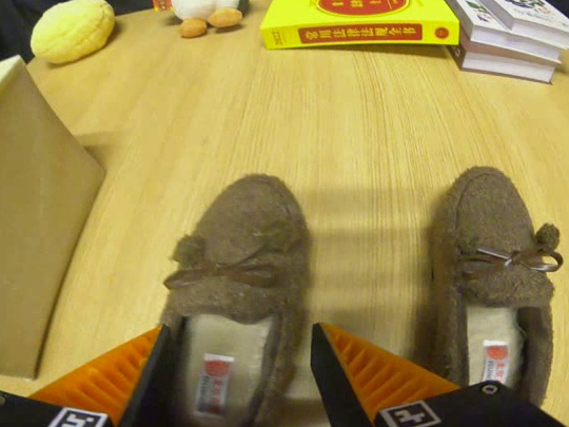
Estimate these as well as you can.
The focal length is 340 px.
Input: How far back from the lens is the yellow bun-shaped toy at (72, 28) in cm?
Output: Roughly 42.2 centimetres.
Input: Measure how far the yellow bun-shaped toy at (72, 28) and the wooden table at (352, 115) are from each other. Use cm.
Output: Roughly 49.3 centimetres.
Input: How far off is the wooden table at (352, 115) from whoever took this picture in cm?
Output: Roughly 34.3 centimetres.
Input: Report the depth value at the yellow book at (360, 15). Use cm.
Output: Roughly 36.6 centimetres.
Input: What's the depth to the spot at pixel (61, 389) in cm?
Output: Roughly 8.0 centimetres.
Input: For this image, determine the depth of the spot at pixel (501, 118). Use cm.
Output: Roughly 32.2 centimetres.
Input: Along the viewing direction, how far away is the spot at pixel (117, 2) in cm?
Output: Roughly 65.7 centimetres.
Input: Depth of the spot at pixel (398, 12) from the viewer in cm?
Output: Roughly 35.6 centimetres.
